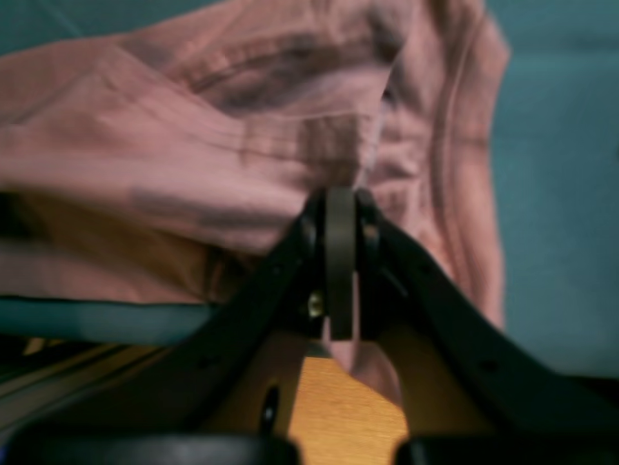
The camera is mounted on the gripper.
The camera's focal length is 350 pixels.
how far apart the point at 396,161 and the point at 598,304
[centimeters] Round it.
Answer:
13cm
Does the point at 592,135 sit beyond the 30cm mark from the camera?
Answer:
nope
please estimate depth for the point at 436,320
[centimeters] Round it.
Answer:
6cm
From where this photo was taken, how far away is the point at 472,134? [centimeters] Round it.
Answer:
17cm
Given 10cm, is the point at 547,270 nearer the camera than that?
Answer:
nope
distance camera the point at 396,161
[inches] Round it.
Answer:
7in
